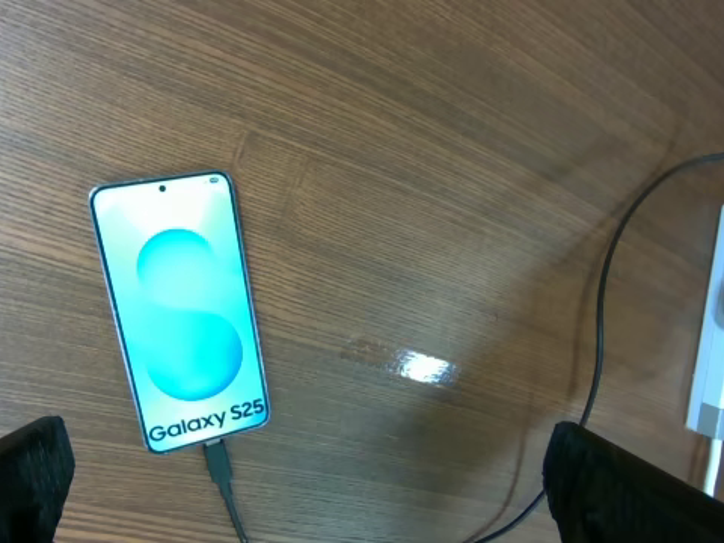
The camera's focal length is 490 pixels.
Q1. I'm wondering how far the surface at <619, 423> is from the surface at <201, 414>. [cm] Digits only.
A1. 34.4

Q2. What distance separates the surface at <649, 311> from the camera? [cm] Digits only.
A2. 41.6

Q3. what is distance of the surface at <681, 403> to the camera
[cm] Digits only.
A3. 45.3

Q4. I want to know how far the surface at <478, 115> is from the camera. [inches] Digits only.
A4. 12.5

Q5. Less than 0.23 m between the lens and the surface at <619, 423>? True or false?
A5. false

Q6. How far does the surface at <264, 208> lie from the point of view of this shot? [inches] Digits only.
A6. 10.5

